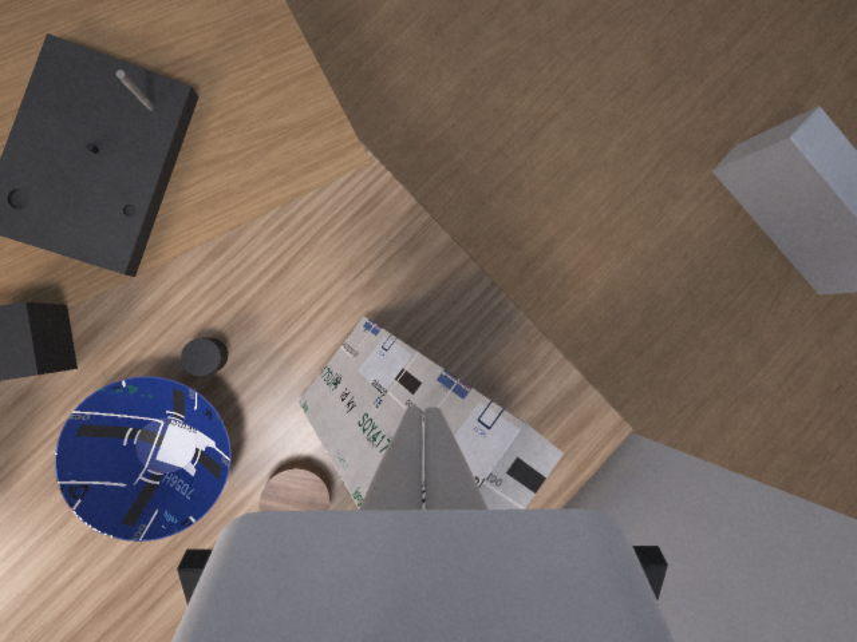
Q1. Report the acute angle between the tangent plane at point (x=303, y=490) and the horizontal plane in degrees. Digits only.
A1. 0

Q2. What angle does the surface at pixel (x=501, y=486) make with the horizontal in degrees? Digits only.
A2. 22

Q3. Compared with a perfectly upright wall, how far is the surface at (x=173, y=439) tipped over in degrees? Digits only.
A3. 90

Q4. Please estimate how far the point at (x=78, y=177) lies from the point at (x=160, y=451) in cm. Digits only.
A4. 21.8

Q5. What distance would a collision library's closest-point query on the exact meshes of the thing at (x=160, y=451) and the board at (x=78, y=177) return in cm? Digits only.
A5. 8.0

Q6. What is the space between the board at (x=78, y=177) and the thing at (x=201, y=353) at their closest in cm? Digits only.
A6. 7.0

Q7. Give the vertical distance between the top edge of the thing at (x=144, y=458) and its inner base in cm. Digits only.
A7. 4.1

